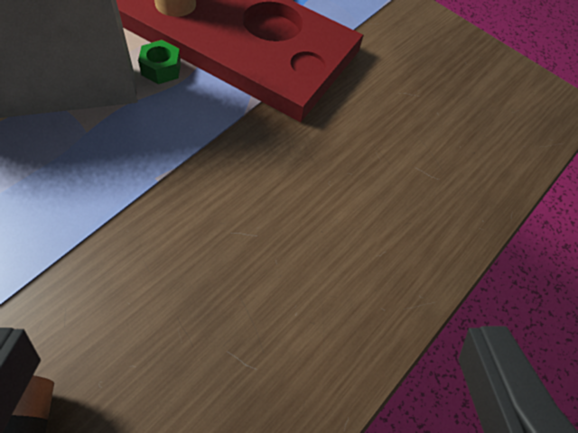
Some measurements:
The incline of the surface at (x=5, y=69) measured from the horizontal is 90 deg.
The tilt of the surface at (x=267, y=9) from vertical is 0 deg.
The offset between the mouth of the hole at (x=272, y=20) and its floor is 12 millimetres.
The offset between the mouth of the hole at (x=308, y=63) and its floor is 3 millimetres.
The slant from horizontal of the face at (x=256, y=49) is 0 deg.
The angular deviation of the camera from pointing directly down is 30 deg.
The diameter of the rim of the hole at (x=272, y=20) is 45 millimetres.
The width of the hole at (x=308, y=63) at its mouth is 25 millimetres.
